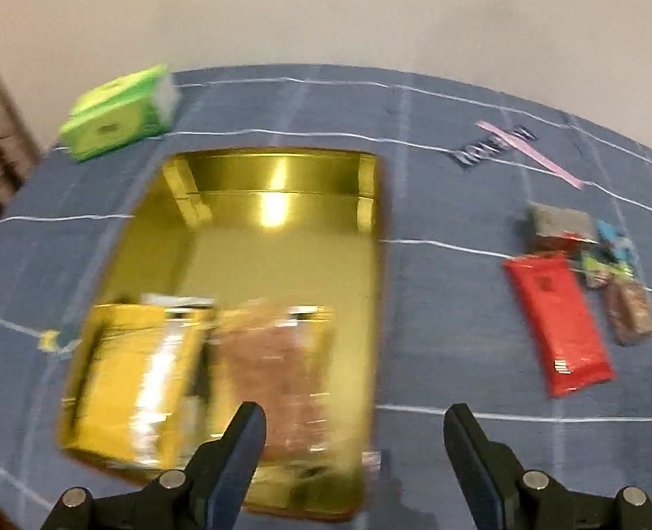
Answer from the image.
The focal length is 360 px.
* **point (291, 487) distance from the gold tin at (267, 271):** 14.6 cm.
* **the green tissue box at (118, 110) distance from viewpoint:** 33.1 cm.
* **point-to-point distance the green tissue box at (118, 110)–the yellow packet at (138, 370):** 30.9 cm.
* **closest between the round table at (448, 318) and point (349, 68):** The round table at (448, 318).
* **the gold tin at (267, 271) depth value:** 25.5 cm.
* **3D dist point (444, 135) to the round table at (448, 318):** 21.5 cm.
